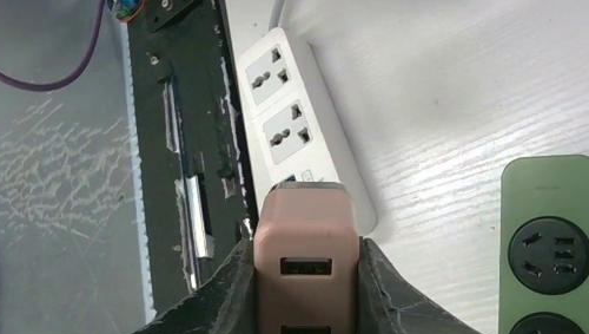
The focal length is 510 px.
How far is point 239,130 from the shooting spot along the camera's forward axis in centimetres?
41.4

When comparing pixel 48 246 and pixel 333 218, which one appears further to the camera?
pixel 48 246

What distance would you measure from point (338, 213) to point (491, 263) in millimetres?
179

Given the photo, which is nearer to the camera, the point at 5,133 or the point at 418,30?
the point at 418,30

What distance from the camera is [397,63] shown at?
33.7 cm

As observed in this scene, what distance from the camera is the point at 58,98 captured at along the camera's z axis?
591 mm

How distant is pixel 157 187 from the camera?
453 mm

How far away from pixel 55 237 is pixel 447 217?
1.376ft

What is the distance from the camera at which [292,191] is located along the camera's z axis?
0.479 feet

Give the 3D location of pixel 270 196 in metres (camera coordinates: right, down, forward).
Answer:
(-0.007, 0.008, 0.143)

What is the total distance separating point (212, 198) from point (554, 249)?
261 mm

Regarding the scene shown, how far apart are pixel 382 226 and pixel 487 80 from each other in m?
0.107

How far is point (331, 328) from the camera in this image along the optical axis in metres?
0.125

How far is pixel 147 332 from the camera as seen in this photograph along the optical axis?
0.268ft

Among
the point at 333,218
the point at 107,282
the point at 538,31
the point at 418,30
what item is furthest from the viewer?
the point at 107,282

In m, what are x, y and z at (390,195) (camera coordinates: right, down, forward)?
(0.061, 0.018, 0.320)

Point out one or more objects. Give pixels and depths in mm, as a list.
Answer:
- green strip (551, 248): 230 mm
- pink plug (308, 288): 122 mm

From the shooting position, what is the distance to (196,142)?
1.434 feet
